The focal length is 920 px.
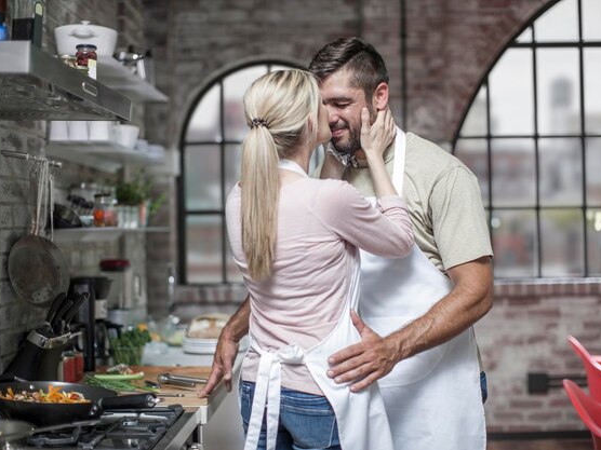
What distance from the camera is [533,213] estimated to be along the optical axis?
6.36m

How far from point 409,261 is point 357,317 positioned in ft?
1.23

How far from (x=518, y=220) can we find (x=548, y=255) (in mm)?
321

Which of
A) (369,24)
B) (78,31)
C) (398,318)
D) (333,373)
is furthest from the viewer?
(369,24)

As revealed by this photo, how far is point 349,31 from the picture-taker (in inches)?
241

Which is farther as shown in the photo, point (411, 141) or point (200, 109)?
point (200, 109)

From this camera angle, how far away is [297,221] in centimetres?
203

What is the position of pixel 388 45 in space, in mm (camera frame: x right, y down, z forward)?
(580, -1182, 6043)

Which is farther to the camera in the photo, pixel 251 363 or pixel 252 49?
pixel 252 49

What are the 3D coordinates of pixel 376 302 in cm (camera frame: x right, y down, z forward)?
(20, 21, 246)

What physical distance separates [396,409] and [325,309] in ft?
1.72

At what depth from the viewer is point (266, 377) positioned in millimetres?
2087

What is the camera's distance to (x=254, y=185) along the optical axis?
2.02 meters

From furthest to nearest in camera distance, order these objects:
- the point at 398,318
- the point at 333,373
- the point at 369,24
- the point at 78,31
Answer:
the point at 369,24, the point at 78,31, the point at 398,318, the point at 333,373

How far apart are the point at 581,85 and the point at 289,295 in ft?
15.9

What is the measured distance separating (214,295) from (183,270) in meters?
0.34

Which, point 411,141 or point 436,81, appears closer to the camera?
point 411,141

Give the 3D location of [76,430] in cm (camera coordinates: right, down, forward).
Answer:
(-57, 52, 235)

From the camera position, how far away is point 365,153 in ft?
7.66

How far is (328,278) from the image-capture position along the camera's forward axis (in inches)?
80.7

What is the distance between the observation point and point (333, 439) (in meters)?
2.07

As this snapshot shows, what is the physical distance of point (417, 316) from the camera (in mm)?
2433

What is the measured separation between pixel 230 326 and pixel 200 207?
3.87 meters
